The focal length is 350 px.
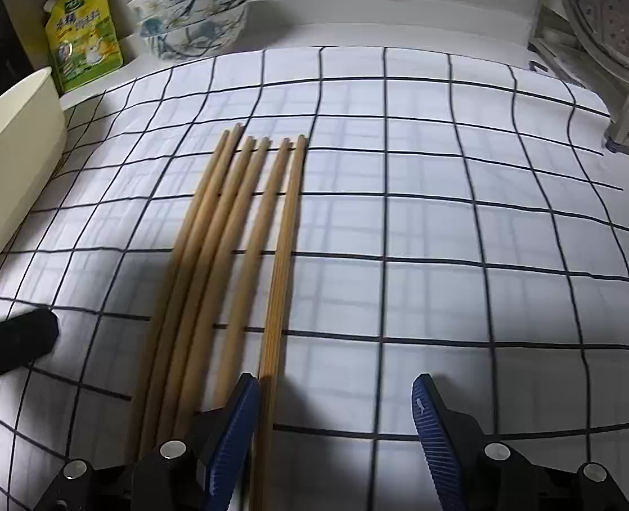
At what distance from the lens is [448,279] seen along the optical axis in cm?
14.6

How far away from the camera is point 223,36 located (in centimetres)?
29.0

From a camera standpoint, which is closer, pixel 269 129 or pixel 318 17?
pixel 269 129

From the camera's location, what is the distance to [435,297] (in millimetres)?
142

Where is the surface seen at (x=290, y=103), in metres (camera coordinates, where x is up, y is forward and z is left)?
(0.114, 0.240, 0.019)

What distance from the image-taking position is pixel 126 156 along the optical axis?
0.765ft

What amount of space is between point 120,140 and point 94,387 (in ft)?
0.671

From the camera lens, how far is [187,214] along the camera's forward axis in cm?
18.2

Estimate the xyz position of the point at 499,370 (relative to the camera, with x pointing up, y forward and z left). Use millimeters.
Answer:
(-45, 119, -75)

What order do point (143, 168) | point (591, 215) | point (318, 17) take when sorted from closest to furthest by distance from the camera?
point (591, 215), point (143, 168), point (318, 17)

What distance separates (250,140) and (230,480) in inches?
7.59

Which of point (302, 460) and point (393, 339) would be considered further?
point (393, 339)

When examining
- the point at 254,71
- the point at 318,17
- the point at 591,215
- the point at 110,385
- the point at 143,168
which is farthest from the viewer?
the point at 318,17

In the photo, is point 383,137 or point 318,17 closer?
point 383,137

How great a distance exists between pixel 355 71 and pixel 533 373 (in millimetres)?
226

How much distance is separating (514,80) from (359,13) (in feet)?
0.792

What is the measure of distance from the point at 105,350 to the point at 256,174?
0.126 metres

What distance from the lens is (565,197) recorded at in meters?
0.167

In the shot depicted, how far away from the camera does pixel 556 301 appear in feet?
0.433

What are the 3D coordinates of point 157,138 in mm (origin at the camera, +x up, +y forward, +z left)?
(94, 239, 121)

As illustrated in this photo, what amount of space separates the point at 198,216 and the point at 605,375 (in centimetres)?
21.8

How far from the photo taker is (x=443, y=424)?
0.267ft

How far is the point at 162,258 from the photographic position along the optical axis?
0.171 metres
